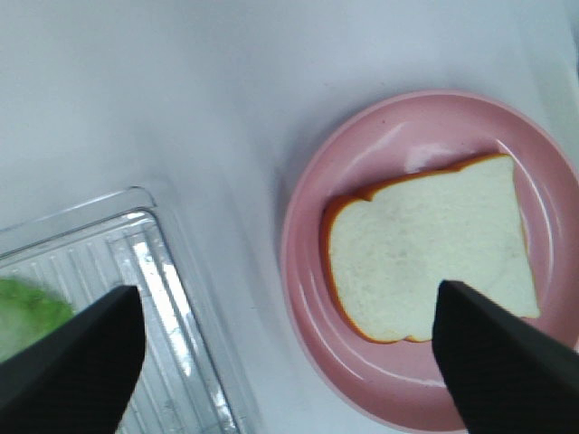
how far the pink plate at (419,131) from gripper fingers
A rough figure will do.
Answer: 207 mm
